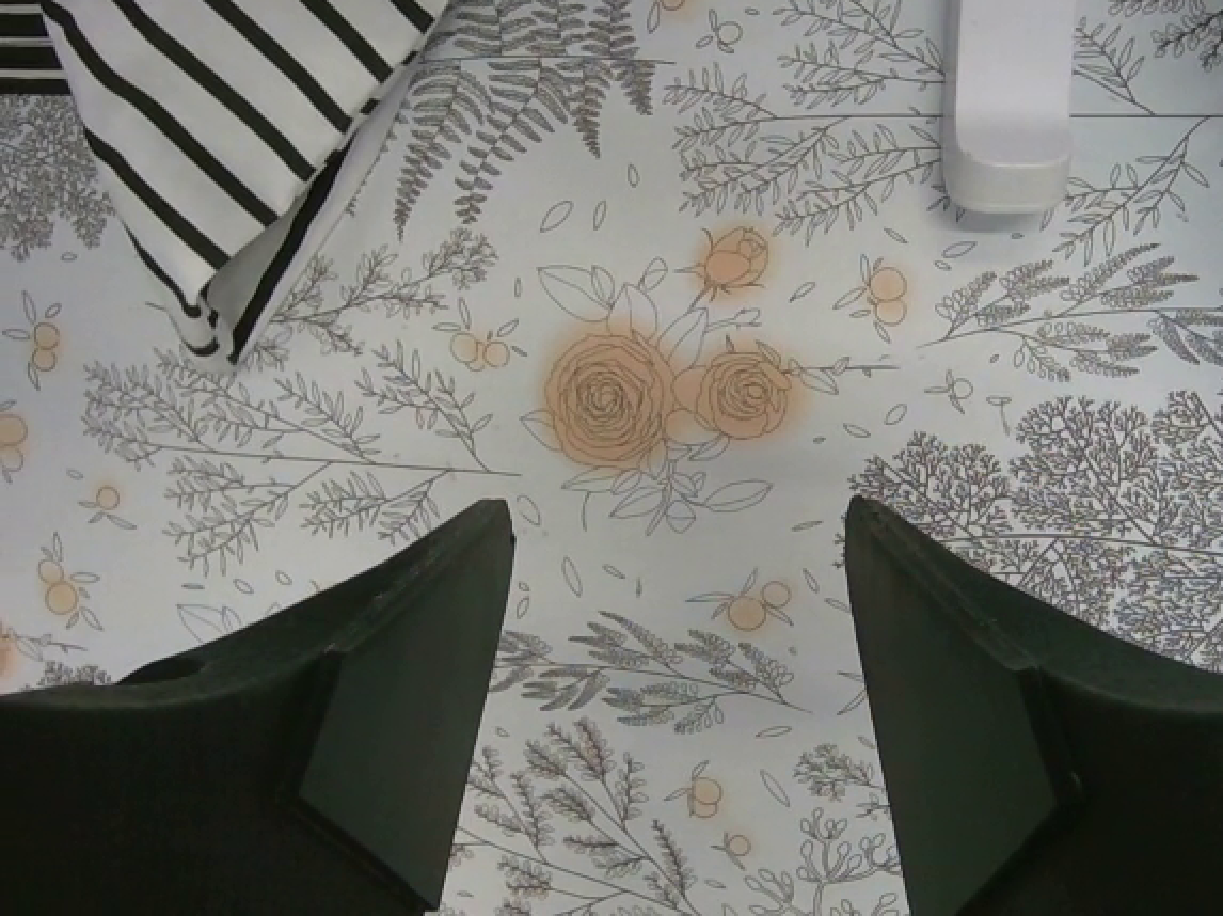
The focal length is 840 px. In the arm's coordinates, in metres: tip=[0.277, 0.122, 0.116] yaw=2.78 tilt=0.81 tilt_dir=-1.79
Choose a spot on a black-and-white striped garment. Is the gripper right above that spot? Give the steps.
Black-and-white striped garment: pixel (240, 30)
Going straight down, the gripper lands at: (733, 453)
Error right in the image ≈ -0.135 m
Error up in the image ≈ 0.120 m
Image right, in the arm's axes = (cos(yaw), sin(yaw)) = (cos(2.78), sin(2.78)) = (-0.935, 0.354)
Image up, in the arm's axes = (-sin(yaw), cos(yaw)) = (-0.354, -0.935)
Move = error right × image right + error up × image up = -0.135 × (-0.935, 0.354) + 0.120 × (-0.354, -0.935) = (0.084, -0.160) m
Goal = tip + move = (0.277, 0.122) + (0.084, -0.160) = (0.361, -0.038) m
Distance to move = √(0.084² + (-0.160)²) = 0.181 m
Lined up (within 0.02 m)? 0.181 ≥ 0.02, so no
